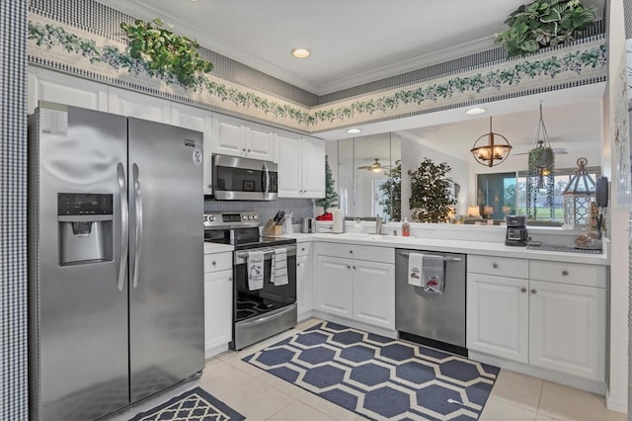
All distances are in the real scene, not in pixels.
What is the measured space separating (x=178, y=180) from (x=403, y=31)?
84.5 inches

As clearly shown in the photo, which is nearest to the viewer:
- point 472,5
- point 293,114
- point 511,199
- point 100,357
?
point 100,357

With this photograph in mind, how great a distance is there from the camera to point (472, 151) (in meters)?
4.12

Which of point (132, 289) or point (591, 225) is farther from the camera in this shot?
point (591, 225)

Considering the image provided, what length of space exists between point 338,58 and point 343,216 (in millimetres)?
1709

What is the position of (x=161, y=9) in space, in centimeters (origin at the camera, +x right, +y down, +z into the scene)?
(-115, -149, 249)

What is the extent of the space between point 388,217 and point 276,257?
1.84 m

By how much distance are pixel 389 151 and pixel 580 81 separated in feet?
7.72

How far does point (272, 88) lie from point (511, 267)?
284 cm

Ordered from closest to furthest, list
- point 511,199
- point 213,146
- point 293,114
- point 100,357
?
point 100,357 < point 213,146 < point 293,114 < point 511,199

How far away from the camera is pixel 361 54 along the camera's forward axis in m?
3.19

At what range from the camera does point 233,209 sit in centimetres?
342

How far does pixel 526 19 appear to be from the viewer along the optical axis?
2350 mm

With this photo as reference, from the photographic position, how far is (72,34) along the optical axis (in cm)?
207

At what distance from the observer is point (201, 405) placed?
210 cm

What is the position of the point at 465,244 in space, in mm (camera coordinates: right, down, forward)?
(1326, 302, 2963)

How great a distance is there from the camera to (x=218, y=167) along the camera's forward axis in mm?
2932

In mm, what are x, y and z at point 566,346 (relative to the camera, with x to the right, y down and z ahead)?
(1698, 921, 2268)

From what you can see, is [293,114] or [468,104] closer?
[468,104]

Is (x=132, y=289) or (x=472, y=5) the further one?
(x=472, y=5)

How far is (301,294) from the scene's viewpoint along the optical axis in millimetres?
3488

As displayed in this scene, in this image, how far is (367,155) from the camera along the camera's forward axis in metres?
4.50

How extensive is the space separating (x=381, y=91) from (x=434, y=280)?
6.16 feet
